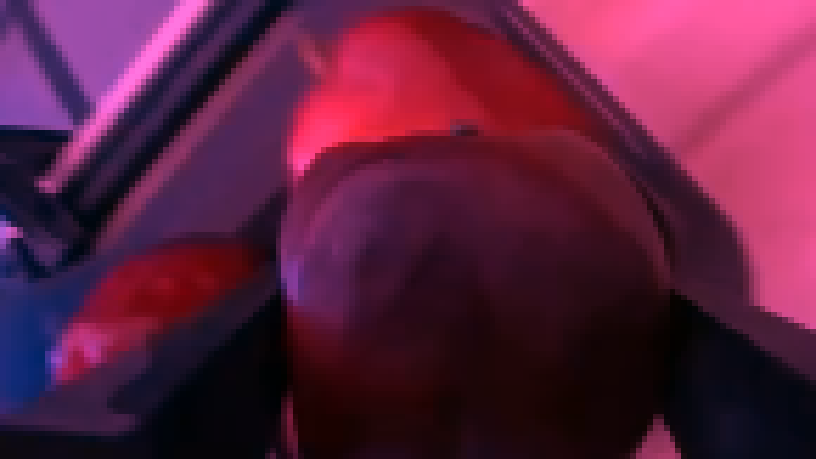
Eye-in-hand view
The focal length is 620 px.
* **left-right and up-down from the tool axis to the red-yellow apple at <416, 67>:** Left by 0.4 inches and up by 1.1 inches
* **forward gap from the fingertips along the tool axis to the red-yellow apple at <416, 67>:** 2.3 inches
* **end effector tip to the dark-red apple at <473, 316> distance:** 1.1 inches
